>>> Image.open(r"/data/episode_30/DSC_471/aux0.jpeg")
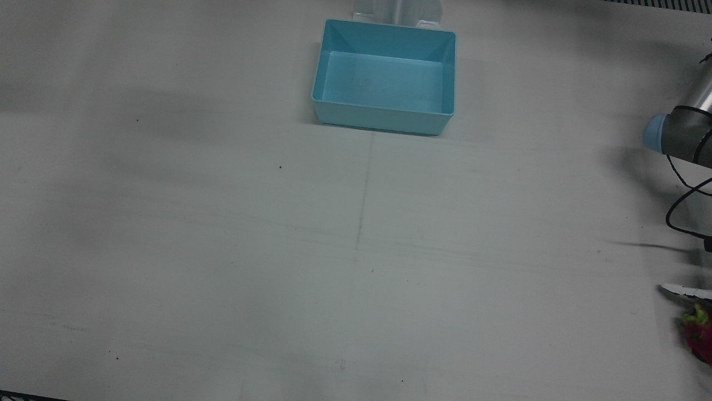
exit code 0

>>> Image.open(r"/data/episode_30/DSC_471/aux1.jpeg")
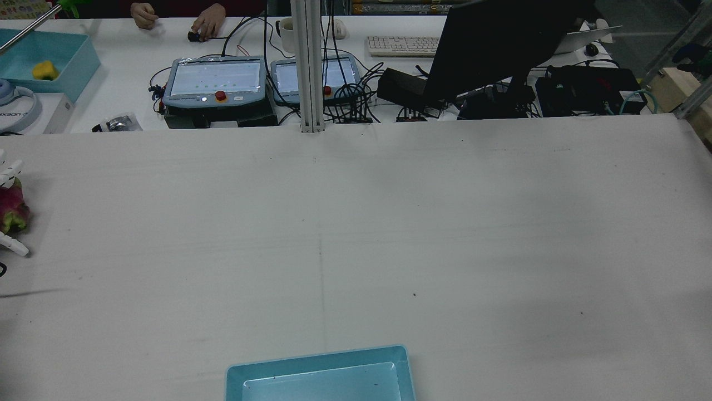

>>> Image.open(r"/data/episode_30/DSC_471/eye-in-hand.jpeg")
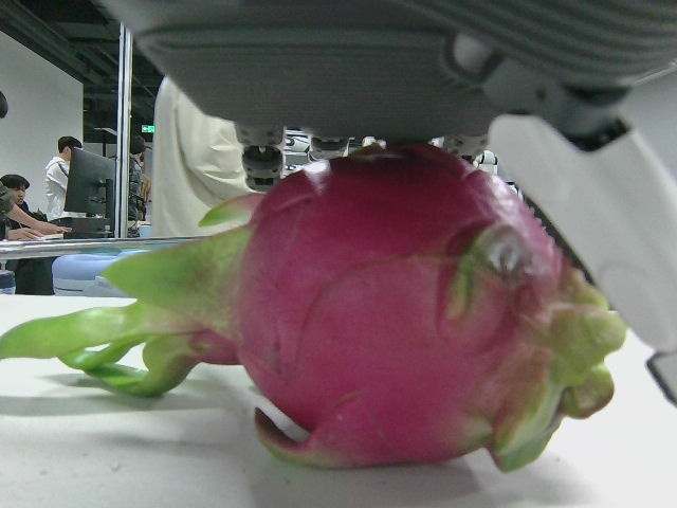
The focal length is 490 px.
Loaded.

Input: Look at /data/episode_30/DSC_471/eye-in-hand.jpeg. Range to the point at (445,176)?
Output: 0.122 m
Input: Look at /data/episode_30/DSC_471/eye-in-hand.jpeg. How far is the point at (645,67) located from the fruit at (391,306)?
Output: 0.068 m
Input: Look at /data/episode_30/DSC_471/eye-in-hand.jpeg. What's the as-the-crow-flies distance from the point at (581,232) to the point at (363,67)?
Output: 0.047 m
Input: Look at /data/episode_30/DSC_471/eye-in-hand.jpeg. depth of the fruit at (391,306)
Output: 0.115 m
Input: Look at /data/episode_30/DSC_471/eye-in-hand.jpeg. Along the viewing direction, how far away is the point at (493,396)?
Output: 0.125 m
